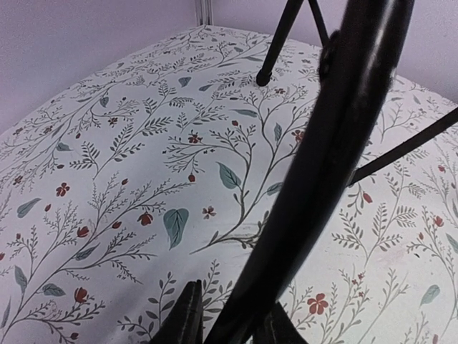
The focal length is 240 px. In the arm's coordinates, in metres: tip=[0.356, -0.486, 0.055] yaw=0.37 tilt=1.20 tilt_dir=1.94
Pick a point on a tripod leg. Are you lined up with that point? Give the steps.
Tripod leg: at (287, 25)
Where the gripper would land if lowered straight down: (228, 312)
Offset right in the picture ≈ 0.056 m
Offset up in the picture ≈ 0.209 m
Picture right, in the arm's axes = (cos(yaw), sin(yaw)) = (cos(0.37), sin(0.37)) = (0.932, 0.362)
Picture up, in the arm's axes = (-sin(yaw), cos(yaw)) = (-0.362, 0.932)
Move = offset right × picture right + offset up × picture up = 0.056 × (0.932, 0.362) + 0.209 × (-0.362, 0.932) = (-0.023, 0.215) m
Target = tip + move = (0.356, -0.486) + (-0.023, 0.215) = (0.333, -0.271) m
Length of the move = √((-0.023)² + 0.215²) = 0.216 m
Lined up (within 0.02 m)? 0.216 ≥ 0.02, so no
